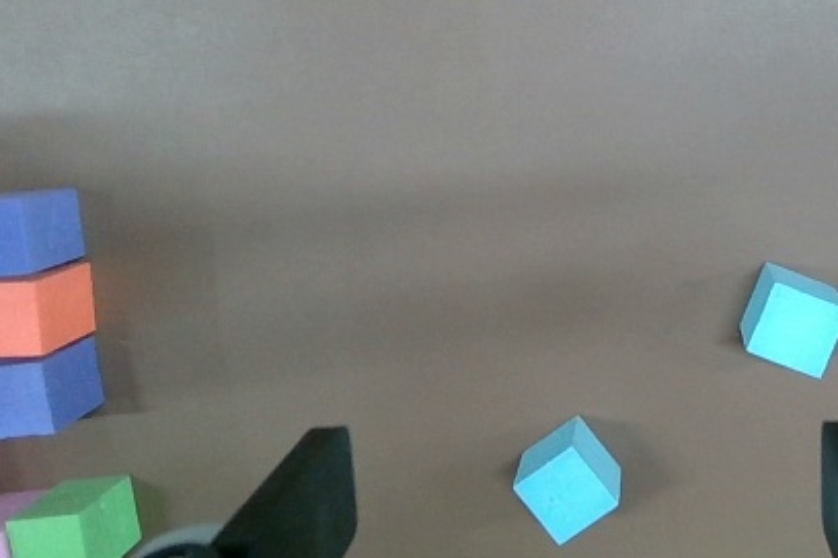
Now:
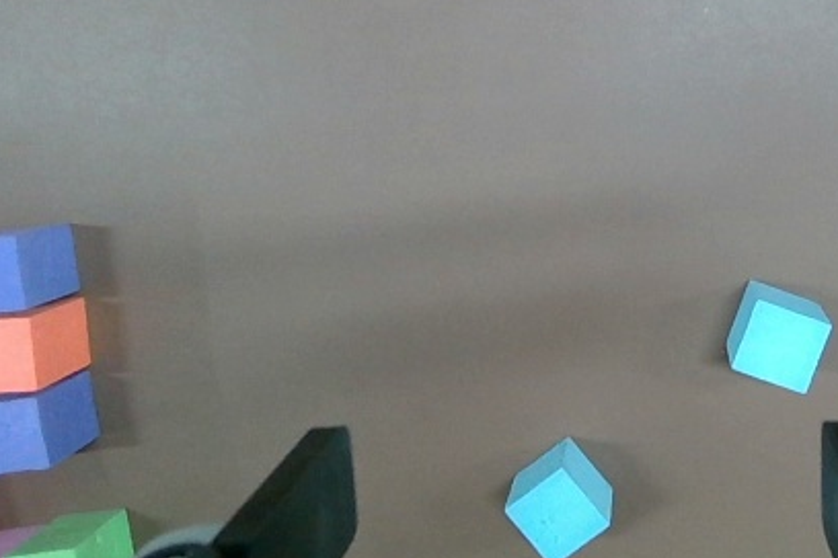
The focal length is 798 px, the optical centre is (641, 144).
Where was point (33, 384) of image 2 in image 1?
[38, 349]
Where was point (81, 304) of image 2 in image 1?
[86, 269]
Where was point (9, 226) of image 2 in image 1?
[14, 189]
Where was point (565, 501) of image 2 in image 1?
[575, 479]
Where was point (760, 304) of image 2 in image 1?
[777, 287]
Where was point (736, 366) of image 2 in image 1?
[750, 348]
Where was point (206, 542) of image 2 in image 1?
on the gripper
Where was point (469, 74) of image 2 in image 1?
[486, 46]
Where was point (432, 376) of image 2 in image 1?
[441, 351]
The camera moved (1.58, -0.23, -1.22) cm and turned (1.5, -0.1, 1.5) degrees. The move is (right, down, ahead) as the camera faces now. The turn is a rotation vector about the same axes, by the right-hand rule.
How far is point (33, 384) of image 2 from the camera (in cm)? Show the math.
Same point in image 1: (38, 349)
Lens distortion: too large to triangulate
Depth by eye ≈ 61.3 cm
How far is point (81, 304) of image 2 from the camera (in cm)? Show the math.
Same point in image 1: (86, 269)
Lens distortion: small
Corrected for the turn = (86, 269) rotated by (-1.5, 0.1, -1.5) degrees = (89, 305)
Shift in x = 89 − 81 = 8 px, too small to triangulate
Depth by eye ≈ 66.7 cm
